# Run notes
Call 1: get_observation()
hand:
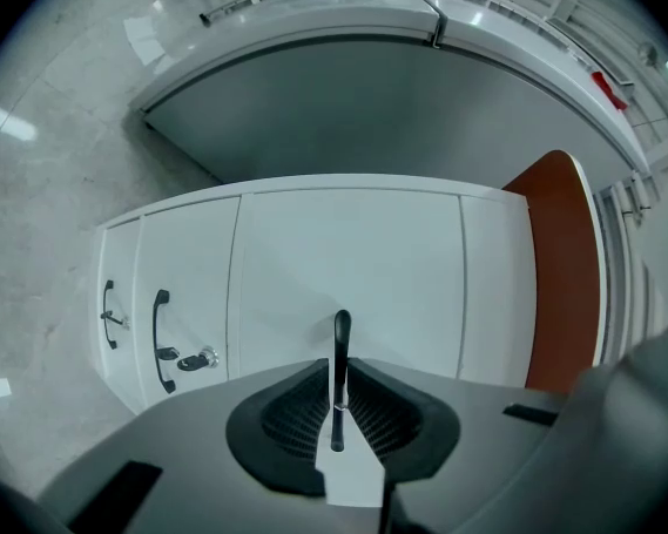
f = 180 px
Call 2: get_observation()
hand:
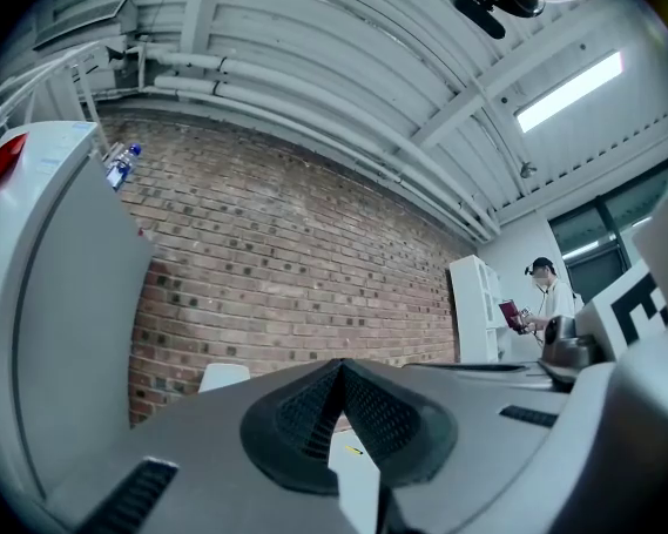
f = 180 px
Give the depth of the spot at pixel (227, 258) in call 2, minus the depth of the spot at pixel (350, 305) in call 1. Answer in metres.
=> 0.593
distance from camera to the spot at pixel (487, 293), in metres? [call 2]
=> 1.239
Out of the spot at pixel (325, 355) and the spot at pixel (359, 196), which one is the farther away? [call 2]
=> spot at pixel (359, 196)
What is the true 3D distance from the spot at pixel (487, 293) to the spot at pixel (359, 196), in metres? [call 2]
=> 1.364
